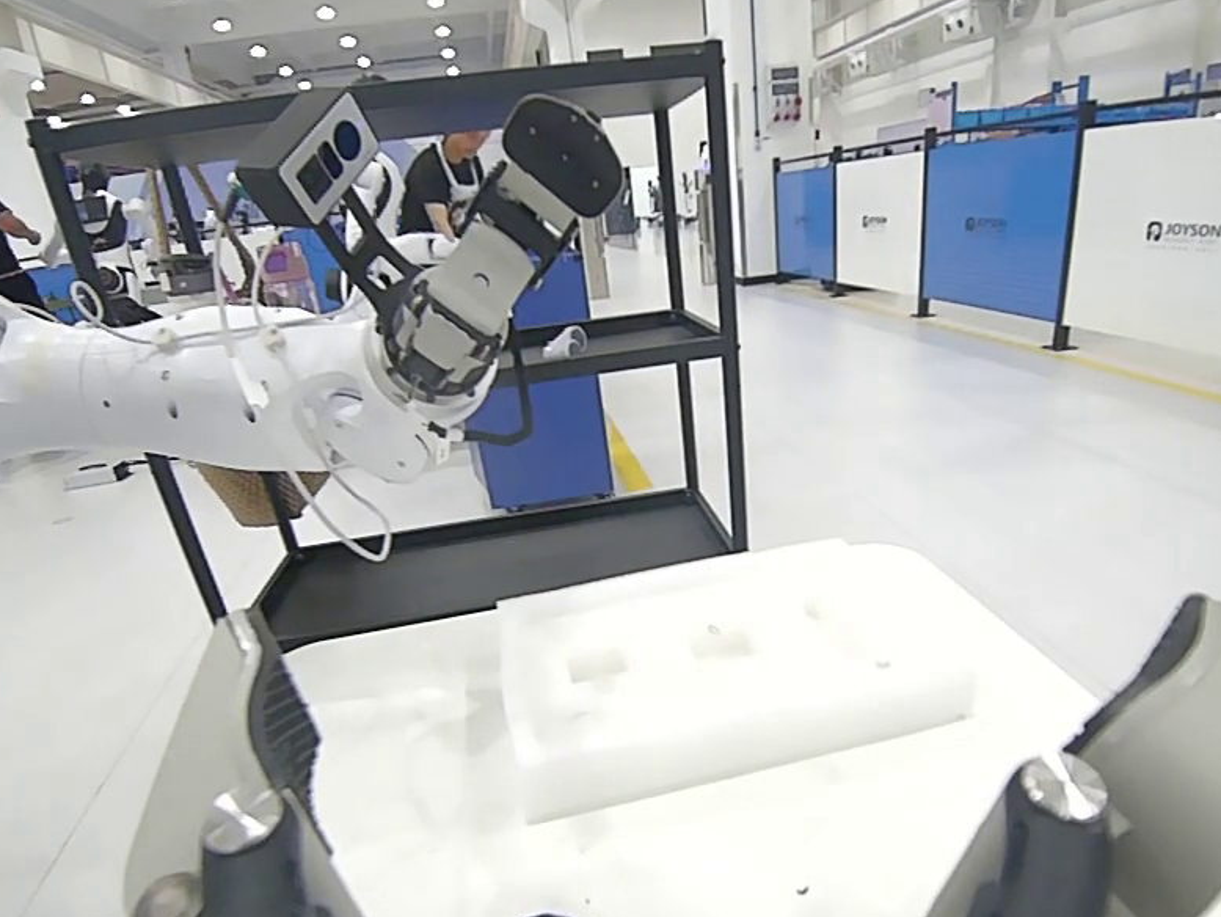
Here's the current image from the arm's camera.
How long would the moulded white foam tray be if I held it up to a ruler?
Roughly 29.3 cm
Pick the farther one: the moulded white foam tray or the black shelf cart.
The black shelf cart
